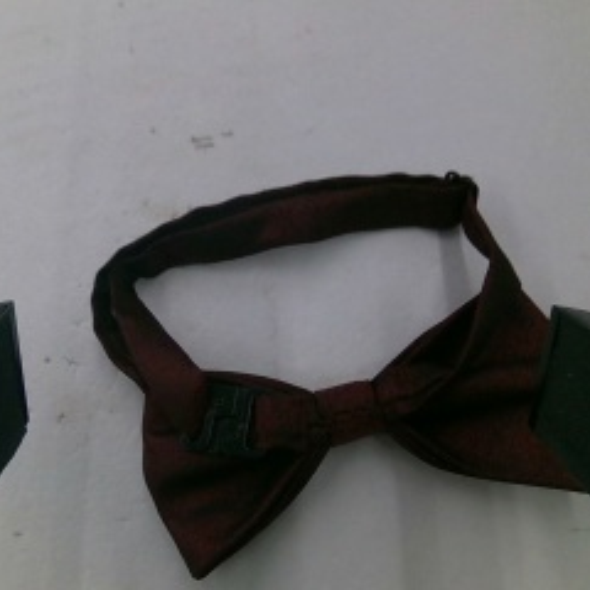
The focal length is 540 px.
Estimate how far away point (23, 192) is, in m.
0.21
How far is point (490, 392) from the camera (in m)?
0.14
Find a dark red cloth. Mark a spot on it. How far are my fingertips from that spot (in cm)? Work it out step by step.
Where the fingertips would meet: at (269, 330), depth ≈ 11.4 cm
Dark red cloth: at (451, 399), depth ≈ 14.6 cm
Ahead = object depth - fingertip depth = 14.6 - 11.4 = 3.2 cm
Right of the fingertips ≈ 5.3 cm
Down from the fingertips ≈ 2.1 cm
Total distance = sqrt(ahead^2 + right^2 + down^2) = sqrt(3.2^2 + 5.3^2 + 2.1^2) = 6.5 cm
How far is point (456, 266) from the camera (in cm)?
16.8
